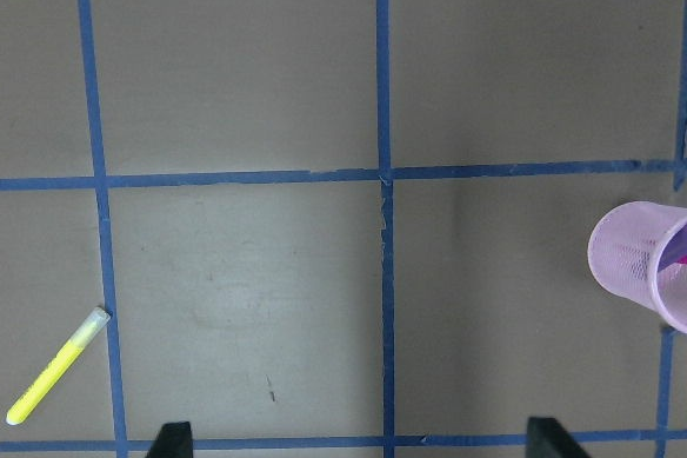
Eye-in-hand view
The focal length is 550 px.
Query: How big is the sideways gap from the hand to the cup at <639, 259>, and which way? In centimetres, please. Roughly is fine.
Result: It comes to 22 centimeters right.
Query: Going 40 centimeters along the direction the fingers point: short of the cup at <639, 259> still?
Result: no
